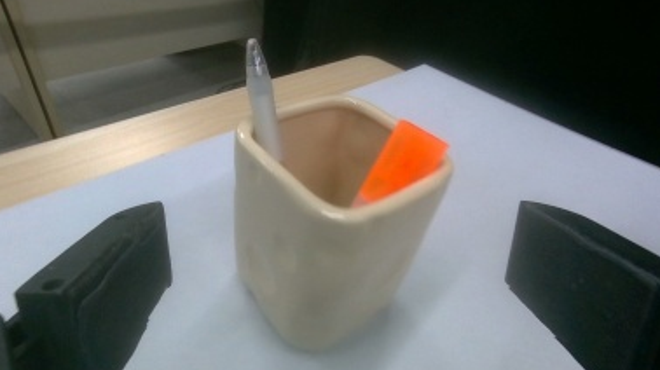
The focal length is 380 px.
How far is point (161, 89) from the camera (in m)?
1.766
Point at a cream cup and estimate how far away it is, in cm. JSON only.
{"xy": [332, 238], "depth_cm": 14.2}
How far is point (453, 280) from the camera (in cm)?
25.8
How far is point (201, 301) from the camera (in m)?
0.224
